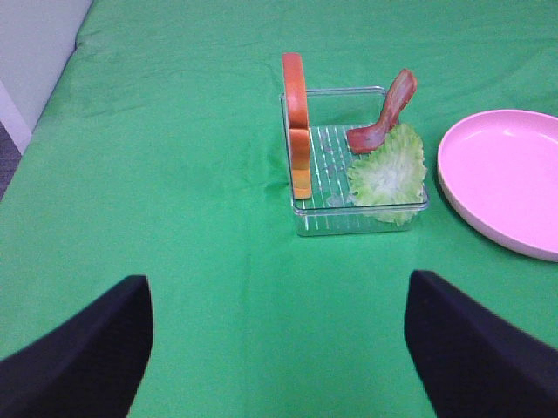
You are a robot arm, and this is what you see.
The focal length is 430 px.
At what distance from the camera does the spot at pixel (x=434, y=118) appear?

22.5 inches

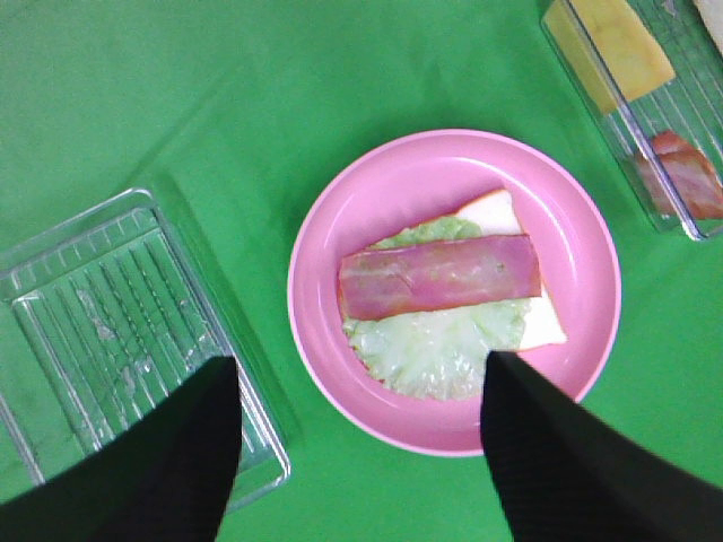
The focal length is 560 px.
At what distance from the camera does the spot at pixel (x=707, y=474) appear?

15.1 inches

